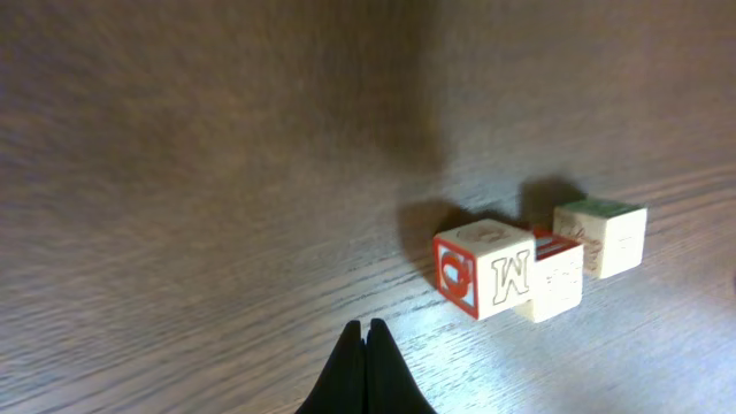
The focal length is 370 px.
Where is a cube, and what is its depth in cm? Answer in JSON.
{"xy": [484, 251], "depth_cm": 14.4}
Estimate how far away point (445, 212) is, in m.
0.17
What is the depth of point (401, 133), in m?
0.15
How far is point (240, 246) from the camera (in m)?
0.13
